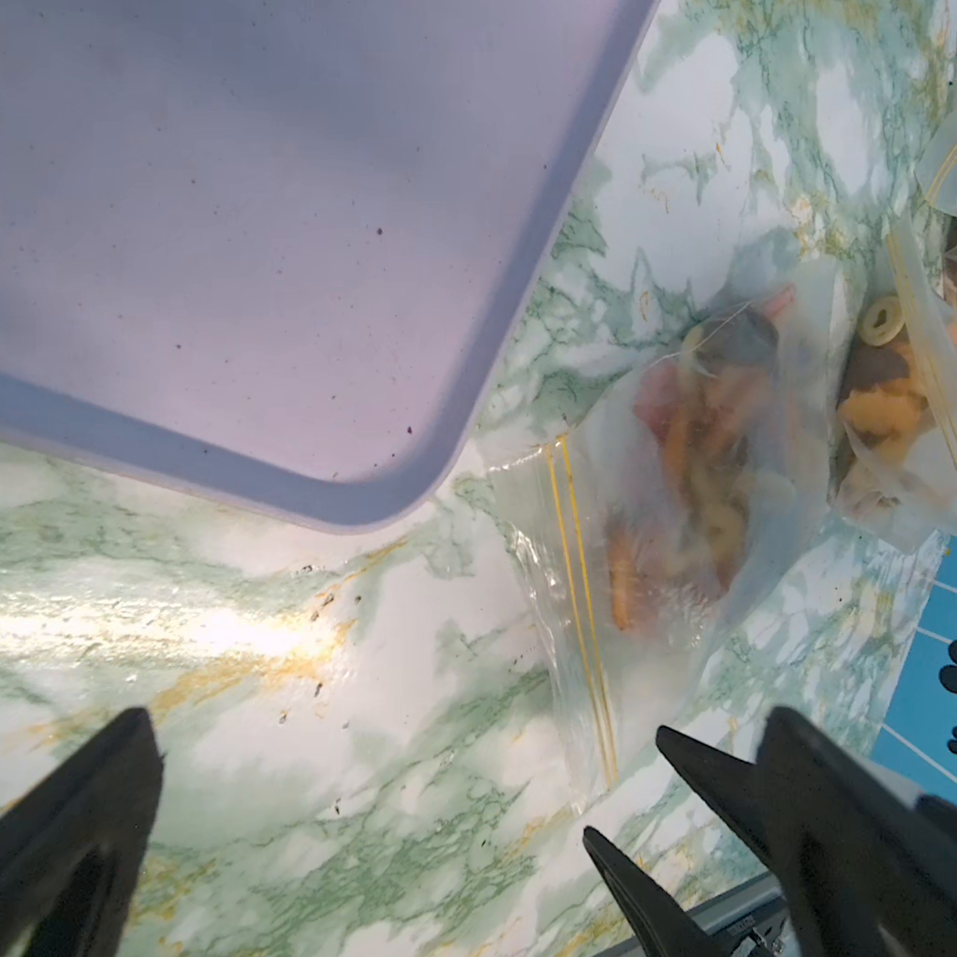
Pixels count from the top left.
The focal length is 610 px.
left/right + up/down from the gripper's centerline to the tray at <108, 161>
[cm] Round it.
left 7 centimetres and up 7 centimetres
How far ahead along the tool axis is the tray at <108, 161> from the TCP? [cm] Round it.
8 centimetres
